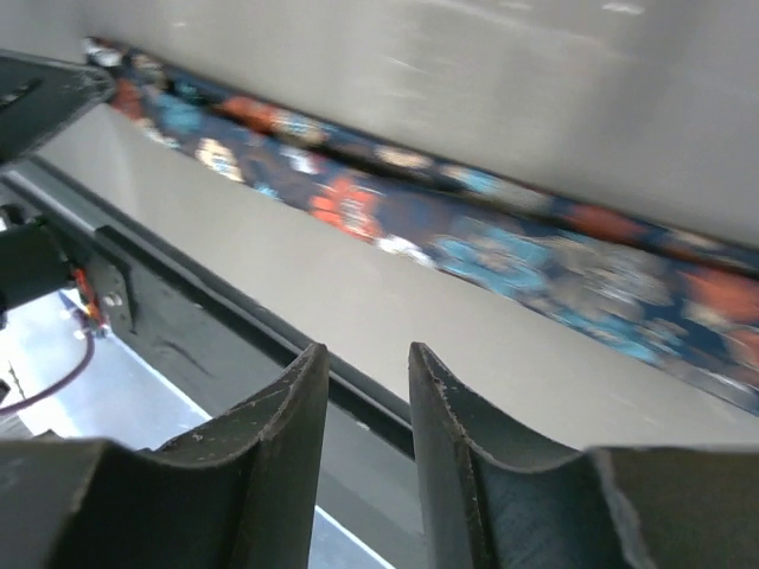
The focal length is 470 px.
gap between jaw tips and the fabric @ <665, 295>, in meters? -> 0.092 meters
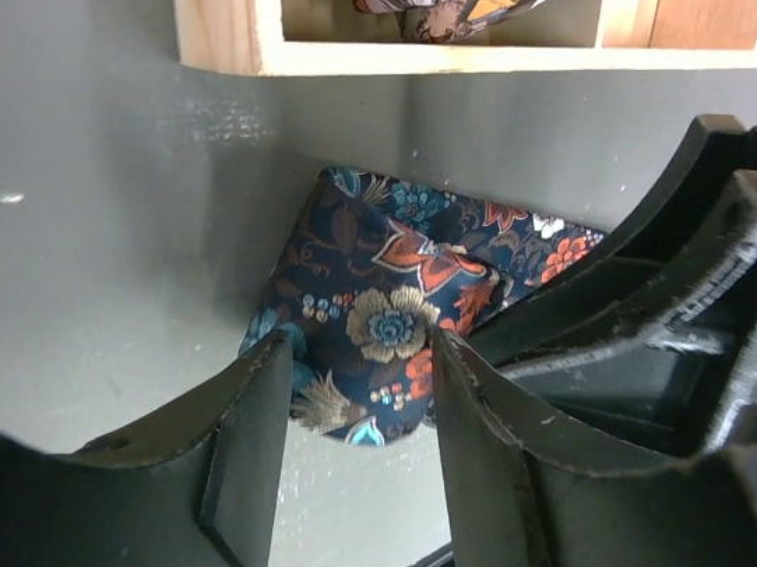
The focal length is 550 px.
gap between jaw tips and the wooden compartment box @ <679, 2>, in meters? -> 0.221 meters
